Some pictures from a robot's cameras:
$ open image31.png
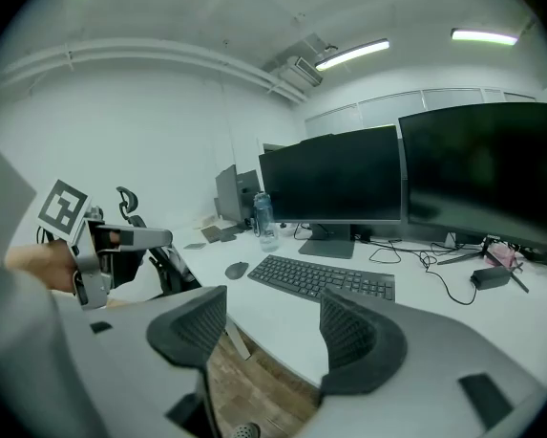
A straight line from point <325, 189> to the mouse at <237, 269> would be 43.3 centimeters long.
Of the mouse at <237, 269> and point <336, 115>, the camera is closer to the mouse at <237, 269>.
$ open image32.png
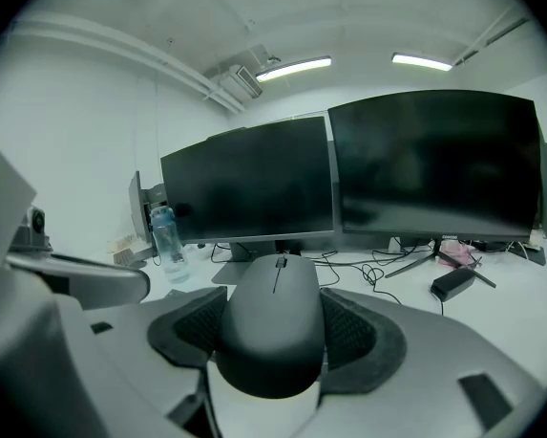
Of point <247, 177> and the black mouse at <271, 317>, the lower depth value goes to the black mouse at <271, 317>.
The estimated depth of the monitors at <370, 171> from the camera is 32.1 centimeters.
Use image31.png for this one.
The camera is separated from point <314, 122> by 271.2 centimeters.
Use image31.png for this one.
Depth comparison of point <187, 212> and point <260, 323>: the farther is point <187, 212>.
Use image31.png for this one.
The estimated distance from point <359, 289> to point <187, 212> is 177.1 centimeters.
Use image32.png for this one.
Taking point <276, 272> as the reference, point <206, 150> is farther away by 28.3 centimeters.
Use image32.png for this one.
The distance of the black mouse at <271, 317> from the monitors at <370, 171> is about 39.6 centimeters.
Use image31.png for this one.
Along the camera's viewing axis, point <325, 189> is 51.5 centimeters out.
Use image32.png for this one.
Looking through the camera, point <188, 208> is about 43.9 centimeters away.
